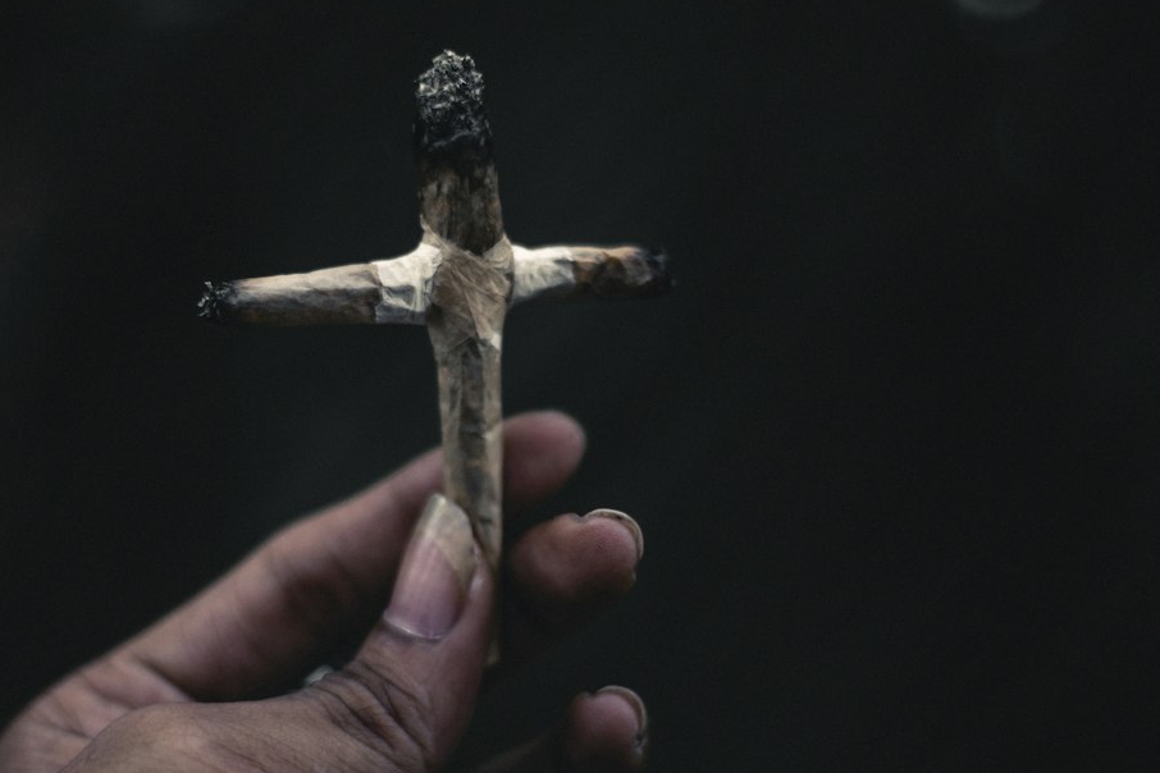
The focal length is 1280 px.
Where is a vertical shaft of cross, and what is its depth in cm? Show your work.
Pixel: (455, 288)
Edges: (443, 58), (494, 657)
Span in pixels = √((494 - 443)² + (657 - 58)²) = 601 px
True span ≈ 10.0 cm
Depth = focal length · true span / span in pixels = 1280 · 10.0 / 601 = 21.3 cm
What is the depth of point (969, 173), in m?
0.31
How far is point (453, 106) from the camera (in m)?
0.20
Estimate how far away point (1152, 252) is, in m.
0.30
